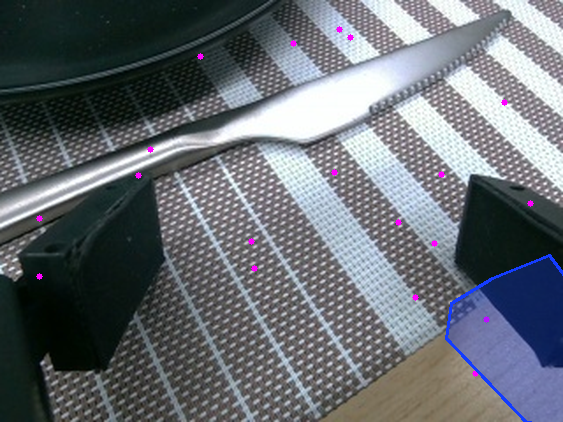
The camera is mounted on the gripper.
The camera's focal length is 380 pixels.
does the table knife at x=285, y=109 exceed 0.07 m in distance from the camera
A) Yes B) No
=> A)
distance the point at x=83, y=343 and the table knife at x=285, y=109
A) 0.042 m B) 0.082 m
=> B)
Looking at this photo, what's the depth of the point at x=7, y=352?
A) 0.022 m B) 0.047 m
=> B)
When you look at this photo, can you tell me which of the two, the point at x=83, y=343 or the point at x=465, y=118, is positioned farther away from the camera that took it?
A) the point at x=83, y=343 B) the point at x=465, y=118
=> B)
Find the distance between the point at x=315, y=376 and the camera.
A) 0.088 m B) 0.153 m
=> A)
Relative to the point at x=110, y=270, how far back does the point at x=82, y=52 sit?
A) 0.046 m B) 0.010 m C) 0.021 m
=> A)
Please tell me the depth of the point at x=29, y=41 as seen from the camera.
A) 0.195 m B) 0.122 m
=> B)
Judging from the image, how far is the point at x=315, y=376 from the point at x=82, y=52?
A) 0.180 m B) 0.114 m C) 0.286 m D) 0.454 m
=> B)
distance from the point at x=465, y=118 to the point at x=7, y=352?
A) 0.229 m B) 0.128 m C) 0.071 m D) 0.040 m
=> B)
